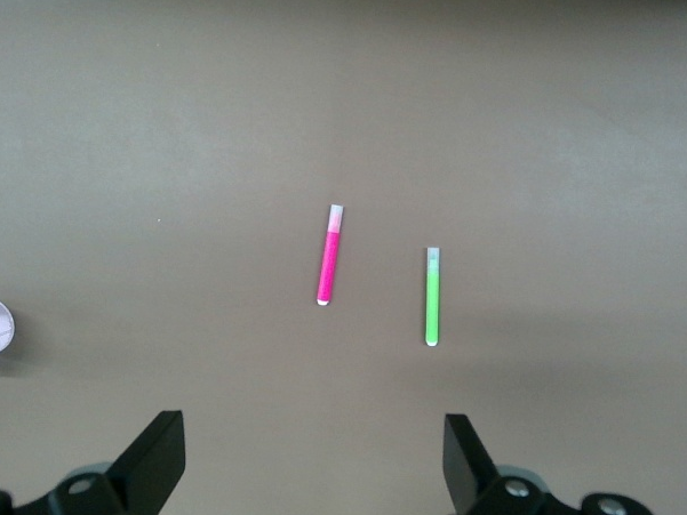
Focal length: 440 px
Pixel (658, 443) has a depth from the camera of 23.8 inches.
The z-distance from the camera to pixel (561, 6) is 21.9 inches.
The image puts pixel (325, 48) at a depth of 22.3 inches.
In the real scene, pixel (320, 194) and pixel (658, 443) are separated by 23.0 inches, point to point.
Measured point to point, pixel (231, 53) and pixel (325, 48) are 4.7 inches apart.
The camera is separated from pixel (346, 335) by 23.5 inches.
